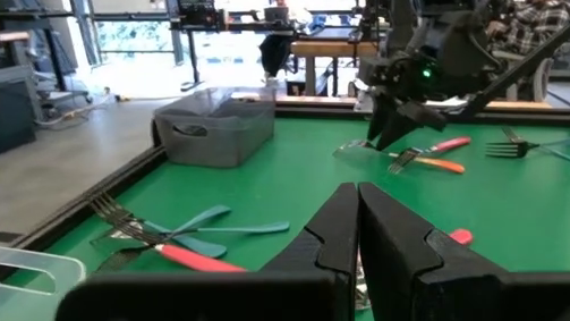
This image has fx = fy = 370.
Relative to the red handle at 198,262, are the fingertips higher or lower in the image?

higher

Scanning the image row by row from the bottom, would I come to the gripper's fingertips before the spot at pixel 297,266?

no

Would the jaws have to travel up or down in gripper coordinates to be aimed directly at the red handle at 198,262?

down

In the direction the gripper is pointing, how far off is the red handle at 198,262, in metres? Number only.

0.181

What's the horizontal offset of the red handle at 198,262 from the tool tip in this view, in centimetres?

12.5 to the left

